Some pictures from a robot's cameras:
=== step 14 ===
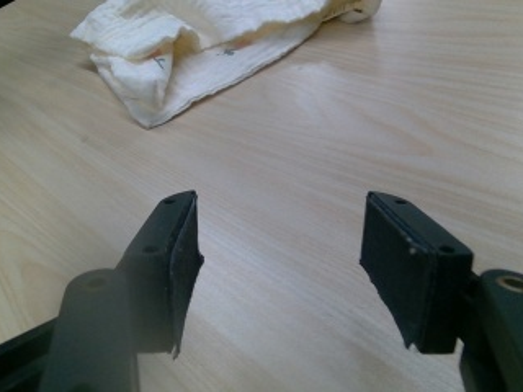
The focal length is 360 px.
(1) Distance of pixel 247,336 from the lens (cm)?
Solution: Estimated at 14.2cm.
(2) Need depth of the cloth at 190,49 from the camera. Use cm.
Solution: Somewhere near 28.4cm.
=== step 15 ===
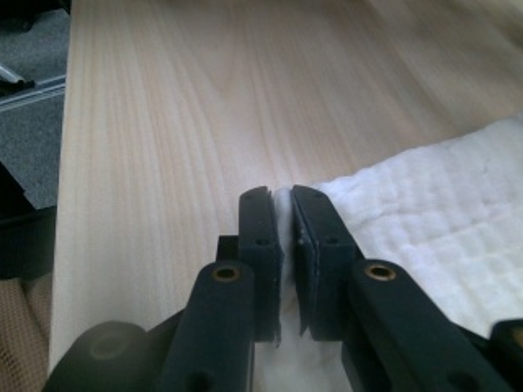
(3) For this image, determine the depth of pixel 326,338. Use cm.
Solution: Close to 7.9cm.
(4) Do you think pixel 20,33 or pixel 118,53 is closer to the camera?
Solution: Pixel 118,53 is in front.
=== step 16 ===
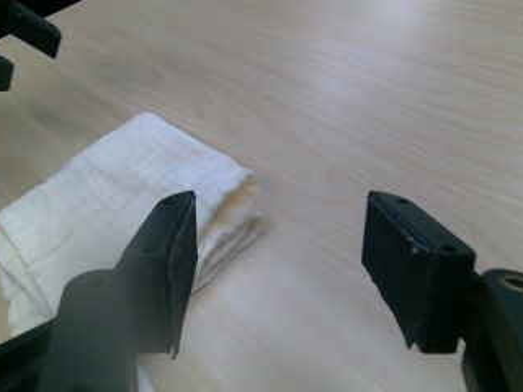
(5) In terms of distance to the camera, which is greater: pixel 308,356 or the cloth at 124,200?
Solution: The cloth at 124,200 is deeper.
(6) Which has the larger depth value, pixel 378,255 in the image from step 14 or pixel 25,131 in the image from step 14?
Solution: Pixel 25,131 in the image from step 14 is further away.
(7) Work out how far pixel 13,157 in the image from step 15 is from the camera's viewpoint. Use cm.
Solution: About 100.3cm.
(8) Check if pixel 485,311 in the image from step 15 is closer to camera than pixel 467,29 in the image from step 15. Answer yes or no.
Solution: Yes
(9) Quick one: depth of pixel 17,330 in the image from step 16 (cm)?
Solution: Close to 19.8cm.
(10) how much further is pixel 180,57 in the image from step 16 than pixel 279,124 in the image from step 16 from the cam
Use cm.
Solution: 8.6cm behind.
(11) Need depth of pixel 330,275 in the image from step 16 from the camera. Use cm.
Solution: 20.1cm.
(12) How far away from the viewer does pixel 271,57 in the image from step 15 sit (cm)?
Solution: That's 16.0cm.
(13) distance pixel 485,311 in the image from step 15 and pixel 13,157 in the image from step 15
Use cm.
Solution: Looks like 120.8cm.
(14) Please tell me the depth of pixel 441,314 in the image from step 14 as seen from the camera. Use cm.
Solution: Roughly 7.2cm from the viewpoint.
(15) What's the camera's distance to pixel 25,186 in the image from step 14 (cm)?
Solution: Approximately 22.7cm.
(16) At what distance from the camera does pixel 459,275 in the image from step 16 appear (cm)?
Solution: Depth: 6.9cm.
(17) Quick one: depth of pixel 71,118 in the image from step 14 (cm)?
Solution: It's 27.0cm away.
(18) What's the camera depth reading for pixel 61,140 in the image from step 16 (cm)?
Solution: 30.8cm, roughly.
